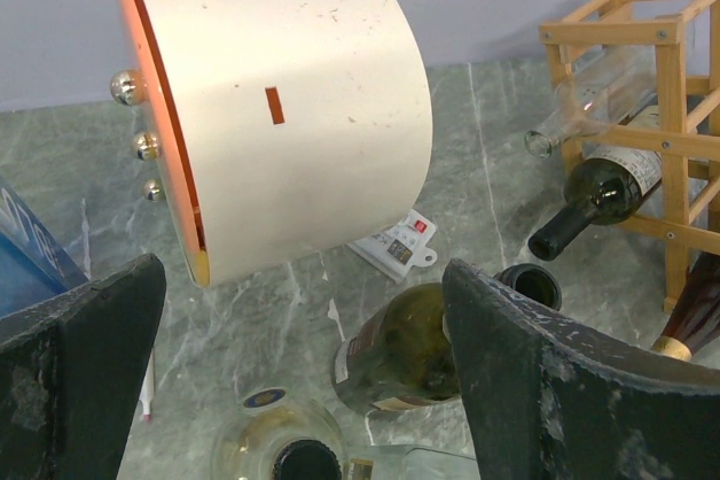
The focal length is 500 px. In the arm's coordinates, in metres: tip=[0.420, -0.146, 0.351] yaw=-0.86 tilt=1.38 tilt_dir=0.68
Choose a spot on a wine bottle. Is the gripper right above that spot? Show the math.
Wine bottle: pixel (392, 371)
Going straight down, the gripper lands at: (246, 400)
Offset right in the image: about 0.080 m
Offset up in the image: about -0.002 m
Image right, in the arm's axes = (cos(yaw), sin(yaw)) = (cos(-0.86), sin(-0.86)) = (0.652, -0.758)
Image up, in the arm's axes = (-sin(yaw), cos(yaw)) = (0.758, 0.652)
Move = offset right * image right + offset up * image up = 0.080 * (0.652, -0.758) + (-0.002) * (0.758, 0.652) = (0.051, -0.062) m
Goal = tip + move = (0.420, -0.146) + (0.051, -0.062) = (0.471, -0.208) m
Length of the move = sqrt(0.051^2 + (-0.062)^2) = 0.080 m
Lined up (within 0.02 m)? 0.080 >= 0.02, so no
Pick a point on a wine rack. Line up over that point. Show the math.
Wine rack: pixel (719, 159)
Going straight down, the gripper lands at: (246, 400)
Offset right in the image: about 0.382 m
Offset up in the image: about 0.185 m
Image right, in the arm's axes = (cos(yaw), sin(yaw)) = (cos(-0.86), sin(-0.86)) = (0.652, -0.758)
Image up, in the arm's axes = (-sin(yaw), cos(yaw)) = (0.758, 0.652)
Move = offset right * image right + offset up * image up = 0.382 * (0.652, -0.758) + 0.185 * (0.758, 0.652) = (0.389, -0.169) m
Goal = tip + move = (0.420, -0.146) + (0.389, -0.169) = (0.809, -0.315) m
Length of the move = sqrt(0.389^2 + (-0.169)^2) = 0.424 m
Lined up already (within 0.02 m)? 0.424 >= 0.02, so no
